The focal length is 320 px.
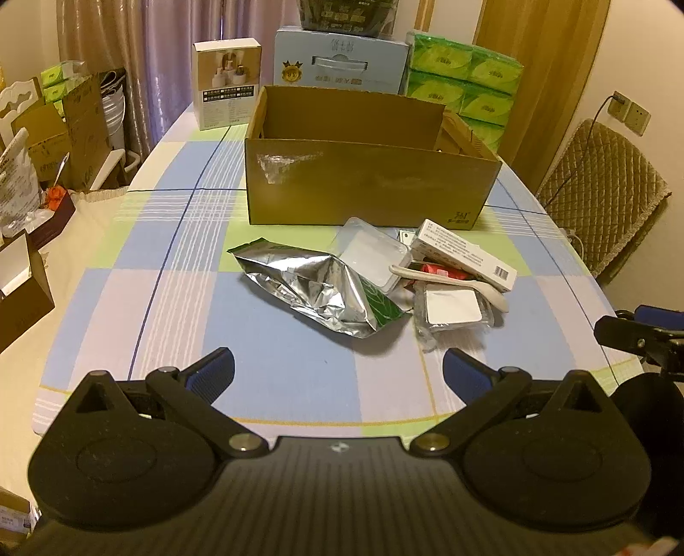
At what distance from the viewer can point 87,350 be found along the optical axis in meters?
0.253

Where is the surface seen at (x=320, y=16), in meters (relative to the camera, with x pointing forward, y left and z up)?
(0.479, 0.039, 0.503)

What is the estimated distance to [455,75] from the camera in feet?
1.832

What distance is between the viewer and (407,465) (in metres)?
0.051

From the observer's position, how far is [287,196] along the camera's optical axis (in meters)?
0.384

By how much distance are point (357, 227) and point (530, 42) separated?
2.824 ft

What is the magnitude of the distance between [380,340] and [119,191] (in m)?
0.984

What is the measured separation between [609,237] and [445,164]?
746mm

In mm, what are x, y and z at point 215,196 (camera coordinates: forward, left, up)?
(446, 188, 113)

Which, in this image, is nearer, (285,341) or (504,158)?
(285,341)

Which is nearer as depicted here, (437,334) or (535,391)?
(535,391)

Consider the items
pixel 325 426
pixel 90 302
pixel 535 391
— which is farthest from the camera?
pixel 90 302

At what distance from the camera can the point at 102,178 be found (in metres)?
0.979

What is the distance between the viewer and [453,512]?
0.124ft

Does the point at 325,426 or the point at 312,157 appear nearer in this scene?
the point at 325,426

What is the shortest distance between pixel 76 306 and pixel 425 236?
16.28 inches

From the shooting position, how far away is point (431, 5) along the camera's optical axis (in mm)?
817

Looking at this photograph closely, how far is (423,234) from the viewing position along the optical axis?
1.074 feet

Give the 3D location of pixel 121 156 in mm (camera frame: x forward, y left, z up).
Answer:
(1123, 987, 522)

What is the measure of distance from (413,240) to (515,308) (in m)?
0.172

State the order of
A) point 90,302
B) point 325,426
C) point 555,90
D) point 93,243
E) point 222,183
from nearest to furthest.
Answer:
point 325,426 < point 90,302 < point 222,183 < point 93,243 < point 555,90

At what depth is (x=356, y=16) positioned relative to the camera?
0.477 m

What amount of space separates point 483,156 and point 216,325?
418 millimetres
